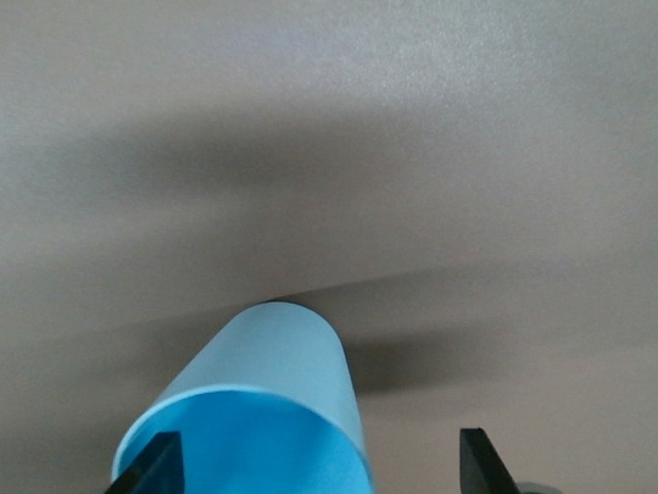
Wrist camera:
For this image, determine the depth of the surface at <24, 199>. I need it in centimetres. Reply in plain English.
The depth of the surface at <24, 199> is 19.6 cm.

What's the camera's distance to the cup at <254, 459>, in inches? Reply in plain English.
Seen from the camera, the cup at <254, 459> lies at a depth of 7.3 in.

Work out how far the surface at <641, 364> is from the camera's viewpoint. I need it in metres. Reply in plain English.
The surface at <641, 364> is at a depth of 0.207 m.

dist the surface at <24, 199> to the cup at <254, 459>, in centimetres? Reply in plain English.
Going straight from the surface at <24, 199> to the cup at <254, 459> covers 13.9 cm.

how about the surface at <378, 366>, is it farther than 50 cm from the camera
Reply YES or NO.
NO.

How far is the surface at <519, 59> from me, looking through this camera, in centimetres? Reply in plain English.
In camera coordinates, the surface at <519, 59> has a depth of 17.3 cm.

